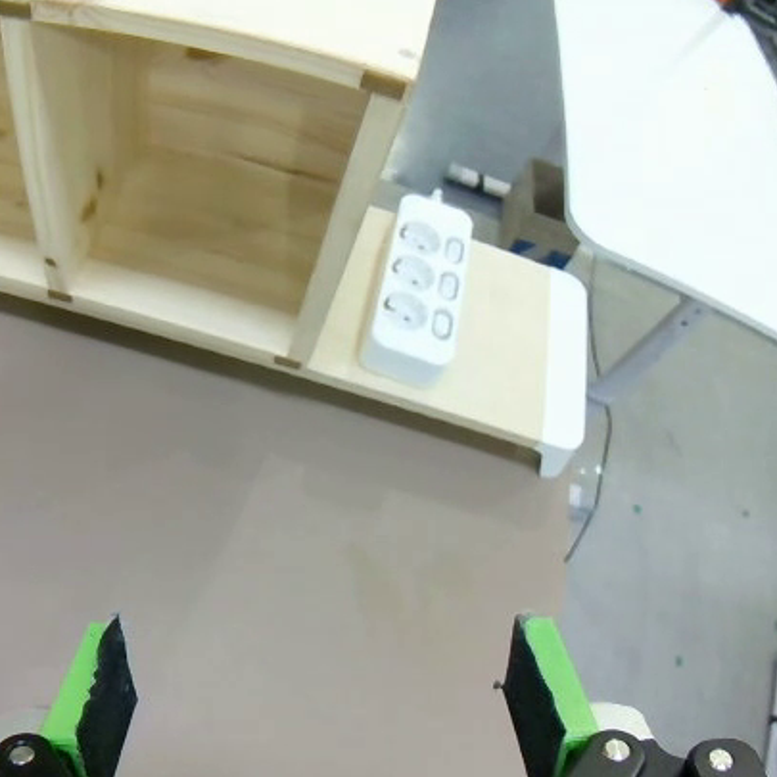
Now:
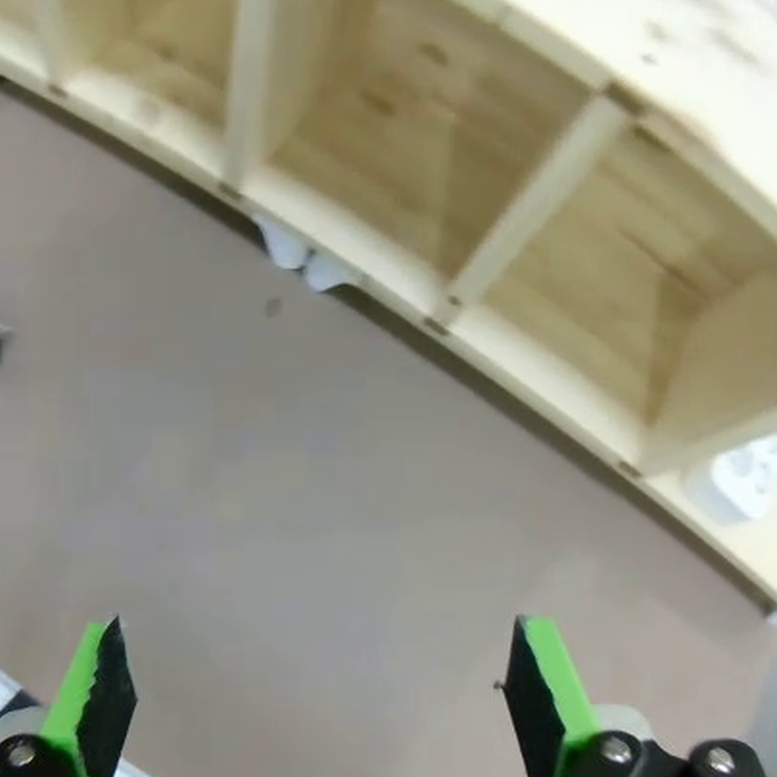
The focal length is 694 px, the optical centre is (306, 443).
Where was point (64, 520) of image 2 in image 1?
out of view
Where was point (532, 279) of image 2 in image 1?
[146, 226]
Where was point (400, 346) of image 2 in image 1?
[56, 332]
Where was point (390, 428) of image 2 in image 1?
[59, 405]
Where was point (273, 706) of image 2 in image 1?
[10, 689]
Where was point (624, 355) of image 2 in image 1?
[257, 262]
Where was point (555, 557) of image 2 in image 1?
[256, 474]
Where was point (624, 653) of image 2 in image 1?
[370, 548]
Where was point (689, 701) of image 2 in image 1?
[474, 578]
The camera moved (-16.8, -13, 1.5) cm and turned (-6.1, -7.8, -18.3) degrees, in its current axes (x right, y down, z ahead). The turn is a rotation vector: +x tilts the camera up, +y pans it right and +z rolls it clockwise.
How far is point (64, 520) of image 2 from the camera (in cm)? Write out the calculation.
In image 1: out of view, so can't triangulate
Depth ≈ 49.2 cm
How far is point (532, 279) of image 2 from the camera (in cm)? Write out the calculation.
In image 1: (146, 226)
Lens distortion: too large to triangulate
Depth ≈ 52.4 cm
